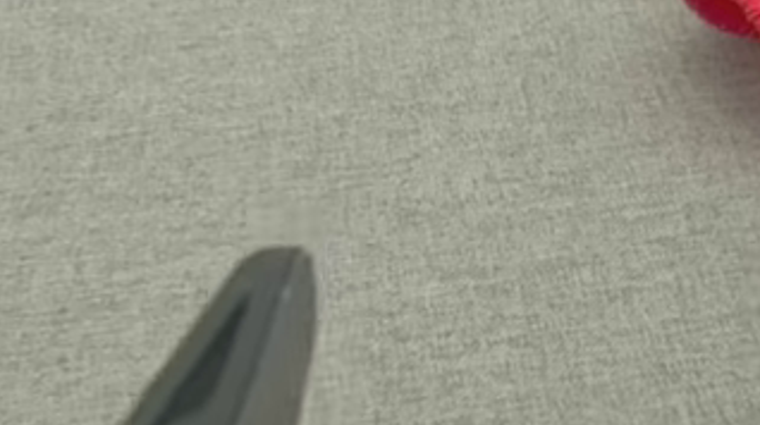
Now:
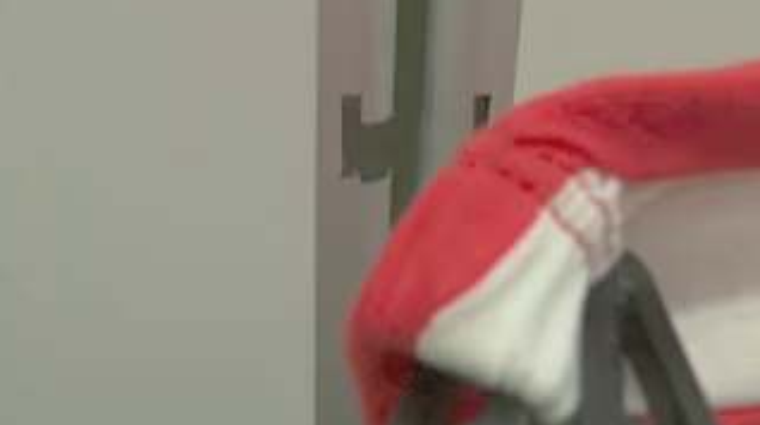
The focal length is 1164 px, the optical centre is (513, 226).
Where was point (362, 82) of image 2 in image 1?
out of view
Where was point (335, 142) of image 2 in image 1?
out of view
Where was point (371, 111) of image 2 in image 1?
out of view
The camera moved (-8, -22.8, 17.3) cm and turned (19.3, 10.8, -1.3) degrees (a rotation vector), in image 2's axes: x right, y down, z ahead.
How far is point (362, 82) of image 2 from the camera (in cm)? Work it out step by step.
Match in image 1: out of view, so can't triangulate
Estimated depth ≈ 45.0 cm
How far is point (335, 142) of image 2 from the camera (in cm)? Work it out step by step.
Match in image 1: out of view, so can't triangulate
Estimated depth ≈ 45.5 cm
